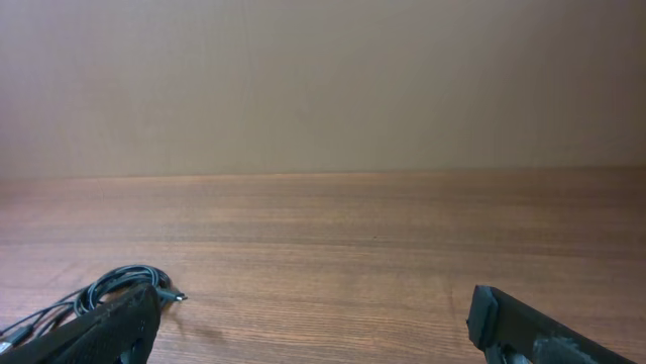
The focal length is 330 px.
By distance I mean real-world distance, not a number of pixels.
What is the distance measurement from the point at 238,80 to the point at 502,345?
58.4 centimetres

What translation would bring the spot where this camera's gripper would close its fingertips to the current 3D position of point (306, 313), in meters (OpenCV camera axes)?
(-0.013, 0.098, 0.233)

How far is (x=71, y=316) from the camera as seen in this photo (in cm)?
34.9

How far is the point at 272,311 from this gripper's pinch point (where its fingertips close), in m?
0.264

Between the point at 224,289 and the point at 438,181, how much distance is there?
388 millimetres

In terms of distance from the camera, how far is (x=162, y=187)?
2.115 feet

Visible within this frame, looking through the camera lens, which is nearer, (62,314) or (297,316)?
(297,316)

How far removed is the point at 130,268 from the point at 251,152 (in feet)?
1.065

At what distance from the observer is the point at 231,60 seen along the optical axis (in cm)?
57.3

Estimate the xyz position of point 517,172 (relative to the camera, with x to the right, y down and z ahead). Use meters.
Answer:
(0.346, -0.015, 0.570)

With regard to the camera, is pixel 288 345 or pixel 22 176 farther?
pixel 22 176

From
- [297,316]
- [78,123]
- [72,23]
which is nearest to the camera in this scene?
[297,316]

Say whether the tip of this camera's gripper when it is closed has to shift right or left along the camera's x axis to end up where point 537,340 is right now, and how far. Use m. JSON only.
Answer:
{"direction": "right", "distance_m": 0.047}

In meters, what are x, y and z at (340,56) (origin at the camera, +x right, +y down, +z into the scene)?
(0.035, -0.208, 0.545)

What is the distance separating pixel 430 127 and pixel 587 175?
0.869ft

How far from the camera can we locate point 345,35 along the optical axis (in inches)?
20.82

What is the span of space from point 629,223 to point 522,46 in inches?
11.34

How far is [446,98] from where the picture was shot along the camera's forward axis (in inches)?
21.71

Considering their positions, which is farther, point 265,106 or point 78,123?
point 78,123

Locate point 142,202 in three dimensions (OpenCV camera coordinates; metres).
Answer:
(-0.321, 0.039, 0.591)

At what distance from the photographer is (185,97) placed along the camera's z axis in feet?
2.023

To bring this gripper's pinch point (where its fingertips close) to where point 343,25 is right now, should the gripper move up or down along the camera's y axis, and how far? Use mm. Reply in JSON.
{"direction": "up", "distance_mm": 284}

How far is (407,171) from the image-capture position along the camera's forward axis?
61.4 cm

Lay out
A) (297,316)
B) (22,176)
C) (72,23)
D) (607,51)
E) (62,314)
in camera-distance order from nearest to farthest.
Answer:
(297,316) < (62,314) < (607,51) < (72,23) < (22,176)

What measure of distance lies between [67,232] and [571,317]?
2.215 ft

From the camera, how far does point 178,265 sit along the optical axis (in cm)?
41.6

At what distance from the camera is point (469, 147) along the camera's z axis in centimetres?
58.4
